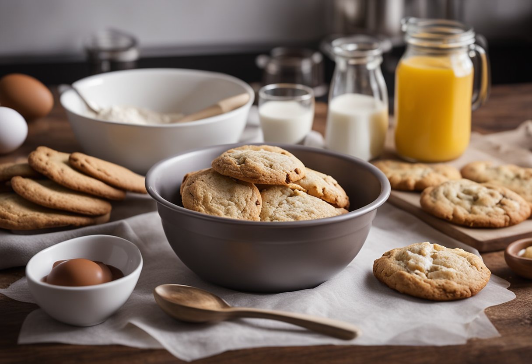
(1) how big is the clear glass jar at (x=436, y=89) lengthwise
Use centimetres. Number only.
Solution: 15.4
(2) Would you mind estimating how wide the milk carafe is (centimetres)? Number only.
Solution: 6.3
(3) The length of the milk carafe is what (centimetres)? Number only.
Solution: 13.3
(4) 21 centimeters wide hole, the clear glass jar at (x=436, y=89) pass or not
Write 1 for yes and 0 for no.
Solution: 1
(5) Does the small ceramic bowl at (x=85, y=295) fit in 17 centimeters of space side to side? Write 1 for yes and 0 for no.
Solution: 1
(6) Estimate how far from the lens the small ceramic bowl at (x=85, y=295) is. Use centimetres. Number only.
Solution: 67.3
(7) What's the depth to the milk carafe (centimetres)? Number only.
Solution: 100.4
(8) Based on this photo, what's the distance between the small ceramic bowl at (x=85, y=295) and the milk carafe at (x=357, y=100) (centimetres)? Number only.
Solution: 44.3
